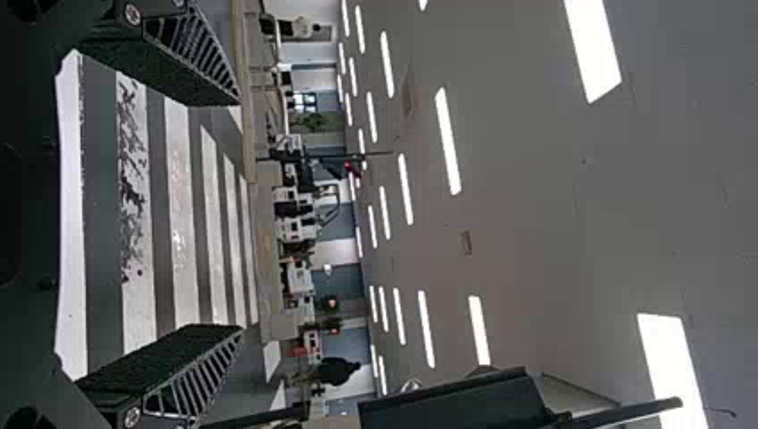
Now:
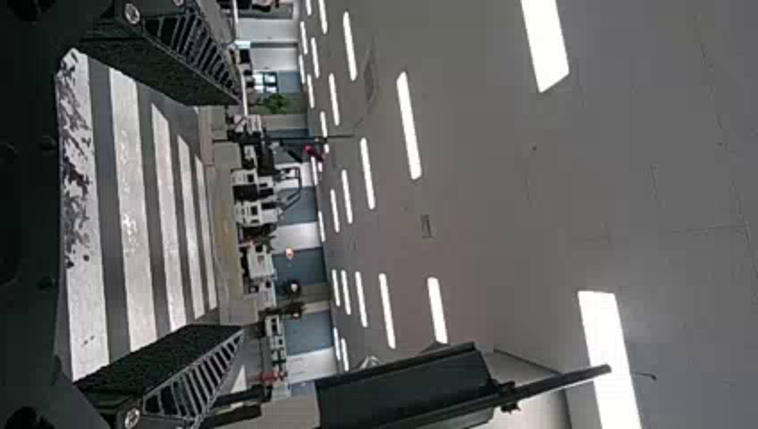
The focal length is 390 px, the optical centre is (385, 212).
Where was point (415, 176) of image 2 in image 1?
[455, 190]
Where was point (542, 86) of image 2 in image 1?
[591, 96]
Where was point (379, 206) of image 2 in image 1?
[418, 222]
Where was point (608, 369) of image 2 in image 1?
[679, 402]
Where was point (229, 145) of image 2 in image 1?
[271, 163]
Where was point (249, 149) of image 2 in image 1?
[290, 167]
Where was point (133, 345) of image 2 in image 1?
hidden
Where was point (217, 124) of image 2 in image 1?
[260, 143]
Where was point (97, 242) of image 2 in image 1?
[149, 257]
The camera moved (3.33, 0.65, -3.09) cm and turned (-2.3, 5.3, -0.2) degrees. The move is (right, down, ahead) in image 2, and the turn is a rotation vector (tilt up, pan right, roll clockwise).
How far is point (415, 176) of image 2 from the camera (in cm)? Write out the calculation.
Match in image 1: (455, 190)
Lens distortion: small
Without the rotation = (455, 190) rotated by (2.3, -5.3, 0.2) degrees = (419, 175)
Parallax in x = 419 − 415 = 4 px, too small to triangulate
Depth by eye ≈ 452.6 cm
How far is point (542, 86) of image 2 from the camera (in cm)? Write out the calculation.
Match in image 1: (591, 96)
Lens distortion: small
Without the rotation = (591, 96) rotated by (2.3, -5.3, 0.2) degrees = (550, 85)
Parallax in x = 550 − 542 = 8 px, too small to triangulate
Depth by eye ≈ 229.4 cm
